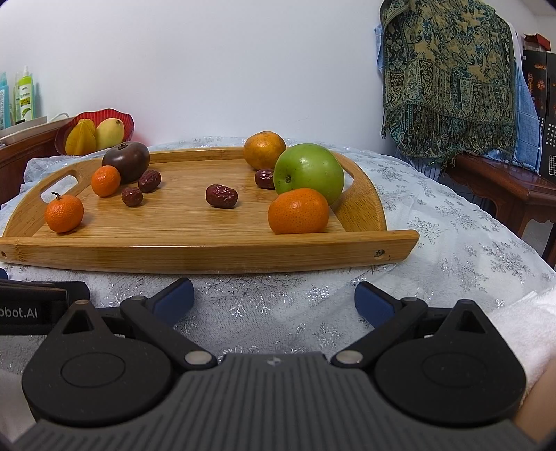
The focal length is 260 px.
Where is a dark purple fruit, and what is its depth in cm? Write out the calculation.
Location: (221, 196)
Opposite edges: (205, 192), (237, 200)
Size in pixels = sqrt((237 - 205)**2 + (200 - 192)**2) = 33 px
True size ~ 2.9 cm
Depth = focal length * true size / size in pixels = 260 * 2.9 / 33 = 22.8 cm
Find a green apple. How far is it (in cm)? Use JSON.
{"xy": [305, 165], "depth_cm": 19.3}
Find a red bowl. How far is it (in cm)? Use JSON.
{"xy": [64, 133], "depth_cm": 45.9}
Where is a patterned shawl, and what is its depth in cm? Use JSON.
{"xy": [448, 52], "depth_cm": 51.0}
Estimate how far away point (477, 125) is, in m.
0.576
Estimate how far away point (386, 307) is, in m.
0.096
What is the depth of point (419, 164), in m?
0.600
